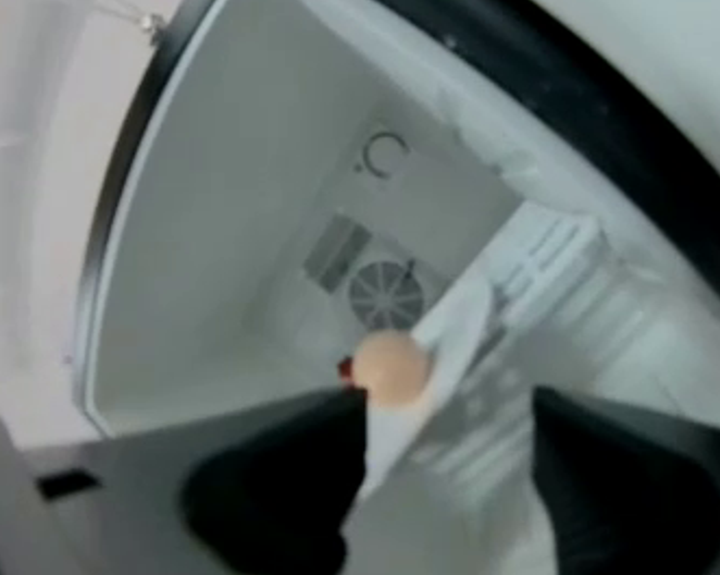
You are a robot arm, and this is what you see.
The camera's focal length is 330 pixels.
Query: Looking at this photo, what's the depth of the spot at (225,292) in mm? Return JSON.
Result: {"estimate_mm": 343}
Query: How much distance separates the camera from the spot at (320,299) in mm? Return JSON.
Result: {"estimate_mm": 389}
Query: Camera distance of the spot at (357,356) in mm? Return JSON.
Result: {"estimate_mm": 180}
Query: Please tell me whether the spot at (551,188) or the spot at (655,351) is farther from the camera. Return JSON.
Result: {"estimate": "spot at (655,351)"}
